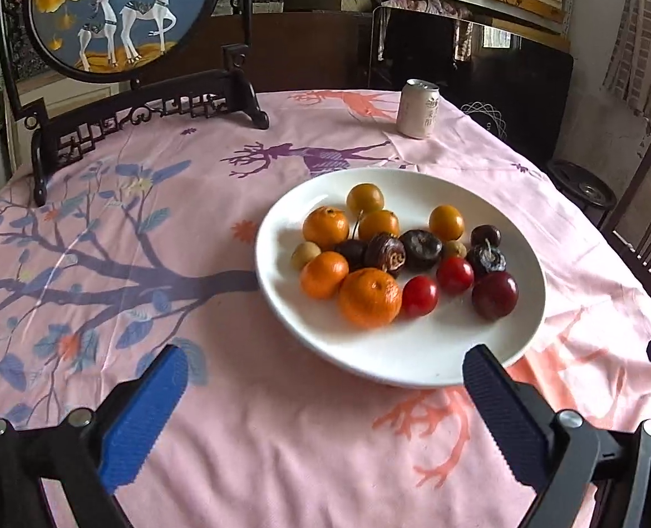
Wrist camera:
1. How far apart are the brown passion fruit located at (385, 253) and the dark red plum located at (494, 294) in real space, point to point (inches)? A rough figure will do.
4 in.
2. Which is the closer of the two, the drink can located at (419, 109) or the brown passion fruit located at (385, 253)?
The brown passion fruit.
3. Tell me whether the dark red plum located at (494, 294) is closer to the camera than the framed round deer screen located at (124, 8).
Yes.
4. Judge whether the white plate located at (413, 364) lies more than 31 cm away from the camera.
No.
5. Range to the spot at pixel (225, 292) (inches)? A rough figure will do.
11 in.
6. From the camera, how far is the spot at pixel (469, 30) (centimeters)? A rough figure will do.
96 cm.
